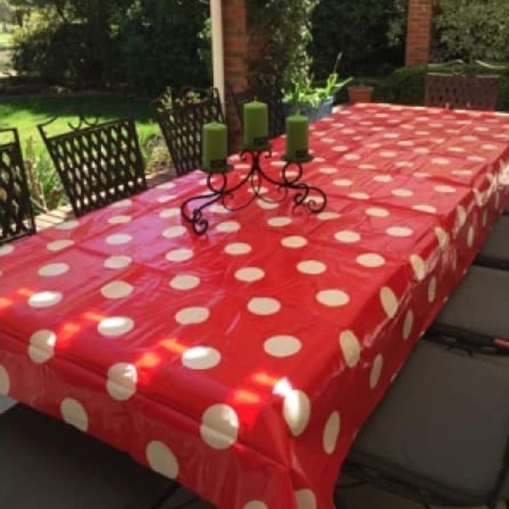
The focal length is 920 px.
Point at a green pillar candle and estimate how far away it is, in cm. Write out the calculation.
Pixel: (214, 147)
Endpoints: (214, 122), (214, 172)
Span in the image = 172 - 122 = 50 px
True span ~ 14.6 cm
Depth = focal length * true span / span in the image = 920 * 14.6 / 50 = 268.6 cm
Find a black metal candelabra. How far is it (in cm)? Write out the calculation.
Pixel: (254, 187)
Endpoints: (182, 203), (320, 189)
Span in the image = sqrt((320 - 182)**2 + (203 - 189)**2) = 139 px
True span ~ 45.1 cm
Depth = focal length * true span / span in the image = 920 * 45.1 / 139 = 298.5 cm
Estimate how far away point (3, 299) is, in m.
2.38
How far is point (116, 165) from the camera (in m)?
3.48
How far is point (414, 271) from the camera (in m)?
2.54
